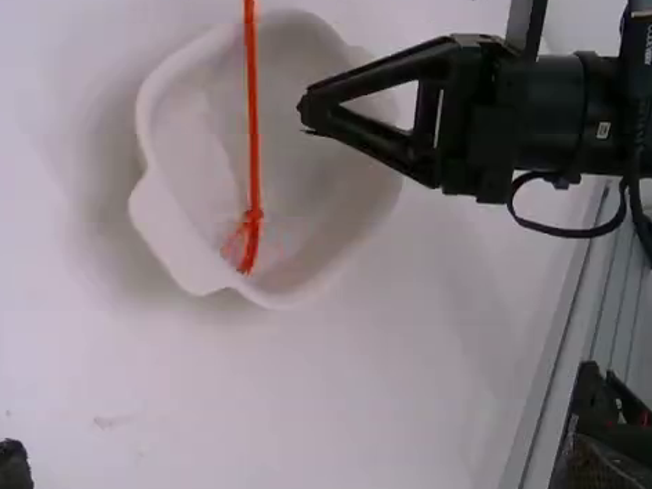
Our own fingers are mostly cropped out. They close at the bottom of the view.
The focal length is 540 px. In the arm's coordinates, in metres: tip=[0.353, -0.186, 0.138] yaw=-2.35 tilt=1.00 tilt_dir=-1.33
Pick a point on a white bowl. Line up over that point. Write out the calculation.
White bowl: at (149, 196)
Going straight down, the gripper lands at: (32, 468)
Error right in the image ~ 0.020 m
Error up in the image ~ 0.111 m
Image right, in the arm's axes = (cos(yaw), sin(yaw)) = (cos(-2.35), sin(-2.35)) = (-0.703, -0.711)
Image up, in the arm's axes = (-sin(yaw), cos(yaw)) = (0.711, -0.703)
Move = error right * image right + error up * image up = 0.020 * (-0.703, -0.711) + 0.111 * (0.711, -0.703) = (0.065, -0.092) m
Goal = tip + move = (0.353, -0.186) + (0.065, -0.092) = (0.418, -0.278) m
Length of the move = sqrt(0.065**2 + (-0.092)**2) = 0.113 m
Lined up already (within 0.02 m)? 0.113 >= 0.02, so no
